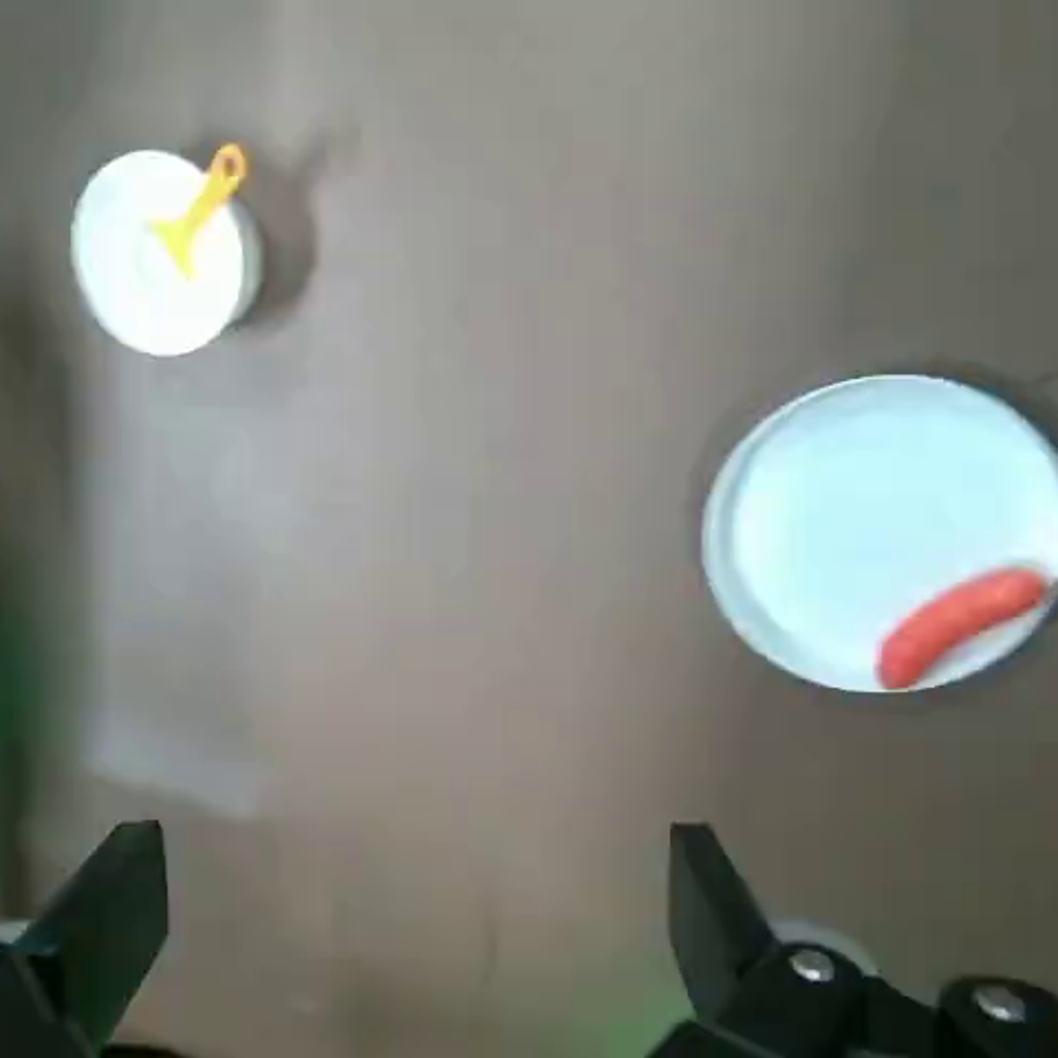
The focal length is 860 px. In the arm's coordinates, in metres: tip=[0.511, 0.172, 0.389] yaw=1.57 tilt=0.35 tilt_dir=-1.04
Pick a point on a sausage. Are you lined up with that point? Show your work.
Sausage: at (1003, 594)
Spot straight below the gripper: (653, 443)
Gap right in the image: about 0.189 m
Gap up in the image: about -0.067 m
Image right, in the arm's axes = (cos(yaw), sin(yaw)) = (cos(1.57), sin(1.57)) = (0.001, 1.000)
Image up, in the arm's axes = (-sin(yaw), cos(yaw)) = (-1.000, 0.001)
Move = gap right * image right + gap up * image up = 0.189 * (0.001, 1.000) + (-0.067) * (-1.000, 0.001) = (0.067, 0.189) m
Target = tip + move = (0.511, 0.172) + (0.067, 0.189) = (0.578, 0.361) m
Distance to move = sqrt(0.067^2 + 0.189^2) = 0.201 m
Lined up (within 0.02 m)? 0.201 >= 0.02, so no
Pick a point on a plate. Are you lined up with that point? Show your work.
Plate: at (880, 490)
Spot straight below the gripper: (653, 443)
Gap right in the image: about 0.126 m
Gap up in the image: about -0.020 m
Image right, in the arm's axes = (cos(yaw), sin(yaw)) = (cos(1.57), sin(1.57)) = (0.001, 1.000)
Image up, in the arm's axes = (-sin(yaw), cos(yaw)) = (-1.000, 0.001)
Move = gap right * image right + gap up * image up = 0.126 * (0.001, 1.000) + (-0.020) * (-1.000, 0.001) = (0.020, 0.126) m
Target = tip + move = (0.511, 0.172) + (0.020, 0.126) = (0.531, 0.298) m
Distance to move = sqrt(0.020^2 + 0.126^2) = 0.128 m
Lined up (within 0.02 m)? 0.128 >= 0.02, so no
